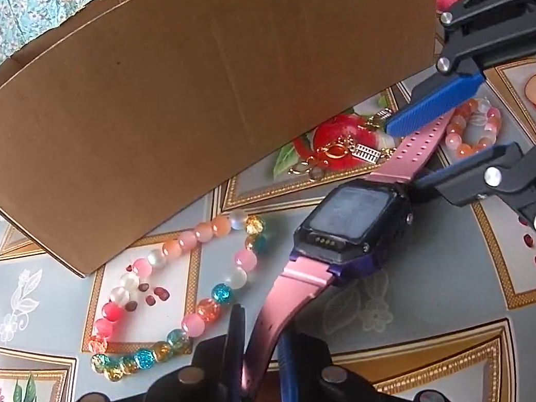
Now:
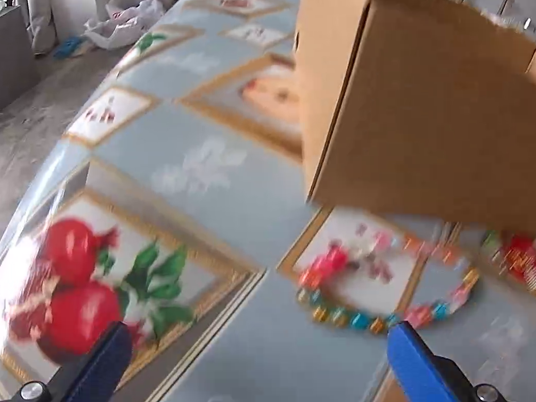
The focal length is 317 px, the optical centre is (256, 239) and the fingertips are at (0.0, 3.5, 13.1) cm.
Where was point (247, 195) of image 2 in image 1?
[48, 304]
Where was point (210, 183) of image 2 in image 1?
[29, 312]
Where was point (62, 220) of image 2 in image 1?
out of view
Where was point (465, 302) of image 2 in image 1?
[257, 259]
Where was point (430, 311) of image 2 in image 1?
[210, 303]
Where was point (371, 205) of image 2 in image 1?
[131, 239]
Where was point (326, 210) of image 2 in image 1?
[100, 274]
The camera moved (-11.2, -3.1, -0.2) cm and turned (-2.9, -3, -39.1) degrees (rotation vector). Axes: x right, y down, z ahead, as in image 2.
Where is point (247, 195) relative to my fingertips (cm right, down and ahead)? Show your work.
Match in image 1: (48, 304)
Lens distortion: too large to triangulate
Estimated depth ≈ 17.6 cm
Right of the camera = (x - centre x) × depth / focal length = (247 - 256) × 17.6 / 317 = -0.5 cm
Down from the camera = (y - centre y) × depth / focal length = (195 - 239) × 17.6 / 317 = -2.4 cm
Offset = (right, down, depth) - fingertips = (-0.5, -2.4, 17.6) - (0.0, 3.5, 13.1) = (-0.5, -5.9, 4.5) cm
Is that point where the fingertips would close? no
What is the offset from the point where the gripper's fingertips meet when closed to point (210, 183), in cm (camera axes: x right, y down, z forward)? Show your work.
Match in image 1: (29, 312)
Lens distortion: too large to triangulate
Estimated depth ≈ 17.8 cm
Right of the camera = (x - centre x) × depth / focal length = (210 - 256) × 17.8 / 317 = -2.6 cm
Down from the camera = (y - centre y) × depth / focal length = (183 - 239) × 17.8 / 317 = -3.1 cm
Offset = (right, down, depth) - fingertips = (-2.6, -3.1, 17.8) - (0.0, 3.5, 13.1) = (-2.6, -6.6, 4.7) cm
Is that point where the fingertips would close? no
